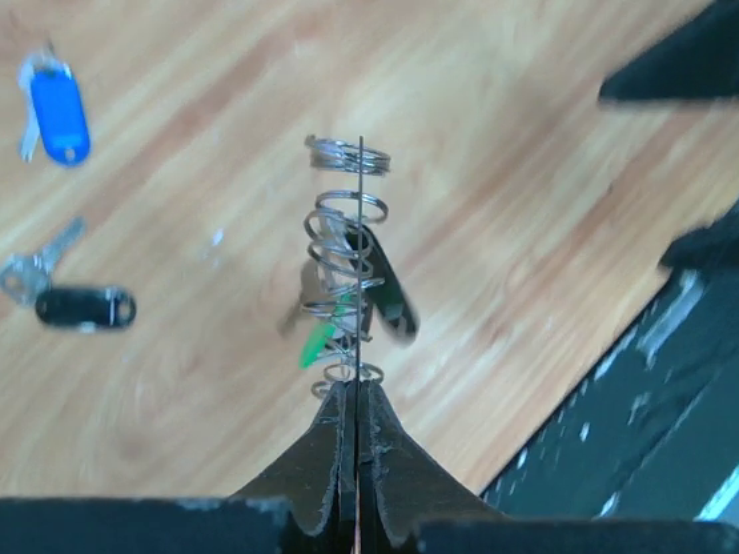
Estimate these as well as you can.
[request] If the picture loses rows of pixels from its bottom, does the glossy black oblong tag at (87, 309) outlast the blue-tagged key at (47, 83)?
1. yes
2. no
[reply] 2. no
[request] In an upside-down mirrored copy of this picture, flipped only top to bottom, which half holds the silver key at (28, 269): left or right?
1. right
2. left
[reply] 2. left
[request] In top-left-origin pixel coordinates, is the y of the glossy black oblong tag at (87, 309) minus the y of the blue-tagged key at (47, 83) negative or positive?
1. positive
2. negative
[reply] 1. positive
